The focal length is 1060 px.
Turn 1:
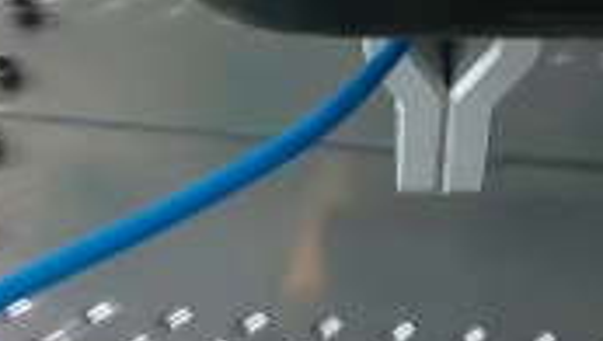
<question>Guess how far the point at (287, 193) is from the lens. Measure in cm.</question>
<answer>~31.4 cm</answer>
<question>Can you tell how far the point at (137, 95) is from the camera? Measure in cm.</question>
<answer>~33.4 cm</answer>
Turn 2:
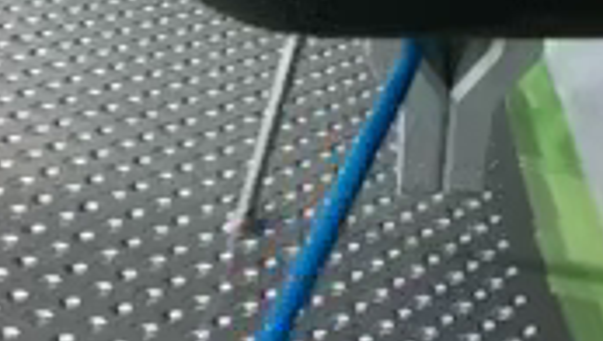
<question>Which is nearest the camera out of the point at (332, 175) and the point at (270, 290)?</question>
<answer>the point at (270, 290)</answer>
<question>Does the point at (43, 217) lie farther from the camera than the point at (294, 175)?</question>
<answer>no</answer>
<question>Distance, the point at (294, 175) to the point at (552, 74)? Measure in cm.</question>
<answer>~25.0 cm</answer>
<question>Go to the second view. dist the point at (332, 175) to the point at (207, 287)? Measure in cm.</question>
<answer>~11.5 cm</answer>
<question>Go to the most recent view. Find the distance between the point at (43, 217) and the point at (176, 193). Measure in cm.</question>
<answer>~6.4 cm</answer>
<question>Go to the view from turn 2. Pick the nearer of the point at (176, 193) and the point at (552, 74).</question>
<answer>the point at (176, 193)</answer>
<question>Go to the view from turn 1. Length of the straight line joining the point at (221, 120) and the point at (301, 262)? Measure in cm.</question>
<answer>~5.9 cm</answer>
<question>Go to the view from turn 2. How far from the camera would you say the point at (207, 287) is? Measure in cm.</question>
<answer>~44.9 cm</answer>
